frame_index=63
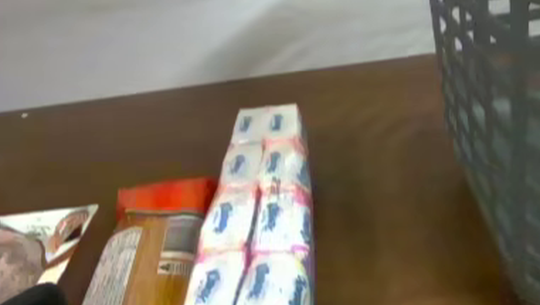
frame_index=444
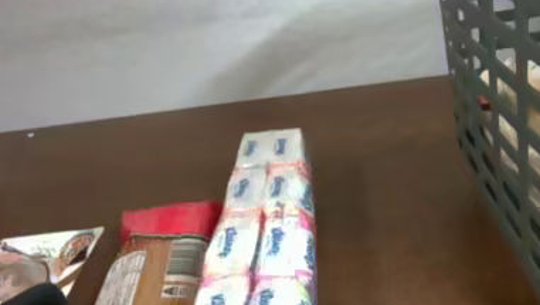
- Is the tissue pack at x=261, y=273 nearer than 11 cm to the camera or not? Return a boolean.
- False
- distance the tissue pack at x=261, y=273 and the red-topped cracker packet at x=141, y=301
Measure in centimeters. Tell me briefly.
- Straight line: 9 cm.
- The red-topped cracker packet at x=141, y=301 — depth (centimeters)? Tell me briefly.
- The depth is 31 cm.
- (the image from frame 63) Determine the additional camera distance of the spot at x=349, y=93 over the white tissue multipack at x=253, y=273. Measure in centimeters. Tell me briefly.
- That's about 30 cm.
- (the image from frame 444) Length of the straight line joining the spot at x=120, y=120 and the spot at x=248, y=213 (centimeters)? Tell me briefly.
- Estimated: 43 cm.
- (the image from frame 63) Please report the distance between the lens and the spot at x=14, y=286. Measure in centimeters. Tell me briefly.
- Roughly 32 cm from the viewpoint.
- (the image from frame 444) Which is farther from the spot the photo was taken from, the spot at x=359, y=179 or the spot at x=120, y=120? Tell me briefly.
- The spot at x=120, y=120 sits farther back.
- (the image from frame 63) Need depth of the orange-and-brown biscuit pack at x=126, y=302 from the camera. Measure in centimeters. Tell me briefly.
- 29 cm.
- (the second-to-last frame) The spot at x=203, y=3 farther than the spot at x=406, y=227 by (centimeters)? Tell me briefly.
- Close to 26 cm.
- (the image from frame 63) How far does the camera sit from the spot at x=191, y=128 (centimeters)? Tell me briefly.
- It's 55 cm away.
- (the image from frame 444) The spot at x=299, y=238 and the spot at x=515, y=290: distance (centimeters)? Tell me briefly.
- Straight line: 15 cm.
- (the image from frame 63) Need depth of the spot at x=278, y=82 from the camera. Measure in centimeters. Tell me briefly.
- The spot at x=278, y=82 sits about 61 cm away.
